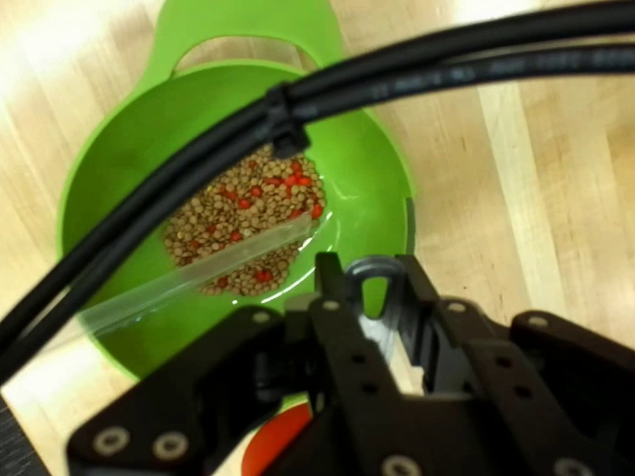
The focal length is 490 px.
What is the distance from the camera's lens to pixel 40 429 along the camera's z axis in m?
0.355

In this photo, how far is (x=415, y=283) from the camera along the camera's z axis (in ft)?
0.481

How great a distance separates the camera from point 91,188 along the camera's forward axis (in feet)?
0.800

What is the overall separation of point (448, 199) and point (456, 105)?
0.064 meters

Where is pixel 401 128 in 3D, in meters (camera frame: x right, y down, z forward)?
(0.057, -0.074, 0.334)

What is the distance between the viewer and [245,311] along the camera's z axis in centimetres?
12.0

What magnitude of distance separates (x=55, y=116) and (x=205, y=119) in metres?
0.098

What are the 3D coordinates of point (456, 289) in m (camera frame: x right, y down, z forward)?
(0.103, 0.039, 0.370)

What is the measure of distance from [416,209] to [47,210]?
0.252 metres

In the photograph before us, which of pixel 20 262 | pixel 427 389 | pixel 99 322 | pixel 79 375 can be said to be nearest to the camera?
pixel 427 389

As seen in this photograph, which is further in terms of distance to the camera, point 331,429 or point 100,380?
point 100,380

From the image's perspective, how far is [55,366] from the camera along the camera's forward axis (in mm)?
343

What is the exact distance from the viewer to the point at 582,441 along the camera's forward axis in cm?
7.8

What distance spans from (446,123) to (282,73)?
145 millimetres

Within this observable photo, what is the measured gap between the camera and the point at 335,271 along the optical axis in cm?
15.1

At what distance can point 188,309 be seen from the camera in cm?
32.3

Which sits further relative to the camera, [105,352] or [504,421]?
[105,352]

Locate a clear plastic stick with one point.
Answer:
(190, 276)
